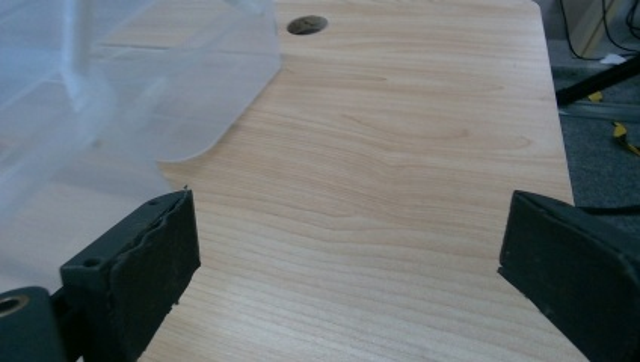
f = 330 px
(1) Need the closer of pixel (415, 53) and pixel (213, 147) to the camera.
Solution: Pixel (213, 147) is nearer the lens.
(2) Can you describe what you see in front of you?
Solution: I see my two dark gripper fingers over a light wood-grain tabletop, with a translucent plastic container on the left, a round hole near the far side of the table, and carpeted floor with some cables beyond the right edge.
(3) The case seen at (113, 91) nearer to the lens than pixel (590, 65)? Answer yes or no.
Solution: Yes.
(4) Pixel (213, 248) further away than pixel (453, 128)? Answer yes or no.
Solution: No.
